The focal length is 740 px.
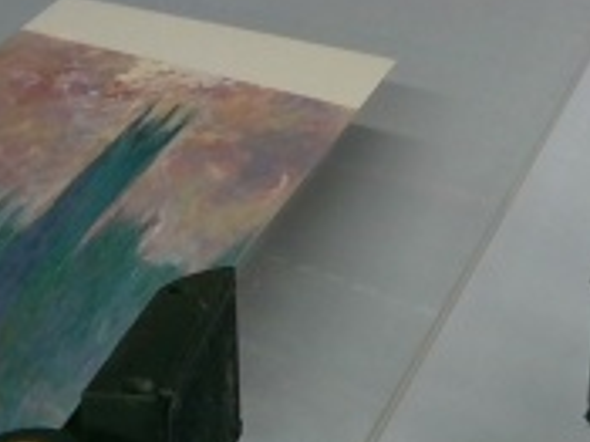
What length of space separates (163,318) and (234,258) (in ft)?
0.256

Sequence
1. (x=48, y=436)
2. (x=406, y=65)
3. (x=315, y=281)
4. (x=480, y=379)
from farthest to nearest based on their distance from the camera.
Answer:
(x=406, y=65) → (x=315, y=281) → (x=480, y=379) → (x=48, y=436)

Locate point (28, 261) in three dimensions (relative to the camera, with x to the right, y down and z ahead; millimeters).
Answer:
(-61, 10, 175)

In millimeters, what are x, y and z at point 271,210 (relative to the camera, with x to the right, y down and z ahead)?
(-5, -2, 171)

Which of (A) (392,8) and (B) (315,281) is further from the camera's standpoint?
(A) (392,8)

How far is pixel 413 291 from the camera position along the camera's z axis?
0.191 m

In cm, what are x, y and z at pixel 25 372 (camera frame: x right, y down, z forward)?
(-5.4, 3.1, 15.2)

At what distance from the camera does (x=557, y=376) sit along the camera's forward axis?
0.547 feet

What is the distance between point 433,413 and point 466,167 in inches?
2.90

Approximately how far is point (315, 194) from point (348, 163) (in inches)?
0.55

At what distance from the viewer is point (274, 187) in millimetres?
176

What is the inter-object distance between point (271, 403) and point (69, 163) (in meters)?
0.082

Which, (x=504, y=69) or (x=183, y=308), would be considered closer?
(x=183, y=308)

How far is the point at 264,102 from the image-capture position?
20.0 centimetres

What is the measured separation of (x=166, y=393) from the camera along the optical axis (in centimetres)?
7.0

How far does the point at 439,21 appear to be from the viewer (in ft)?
0.799

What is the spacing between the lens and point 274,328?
19.7 centimetres

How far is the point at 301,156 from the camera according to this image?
18.3 centimetres

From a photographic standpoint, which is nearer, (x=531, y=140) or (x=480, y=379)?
(x=480, y=379)

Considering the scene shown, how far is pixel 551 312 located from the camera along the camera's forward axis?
176 millimetres

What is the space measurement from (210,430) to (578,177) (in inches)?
5.79

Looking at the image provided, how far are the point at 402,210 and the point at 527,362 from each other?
0.057 m

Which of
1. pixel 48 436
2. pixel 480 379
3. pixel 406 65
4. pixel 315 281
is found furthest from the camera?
pixel 406 65
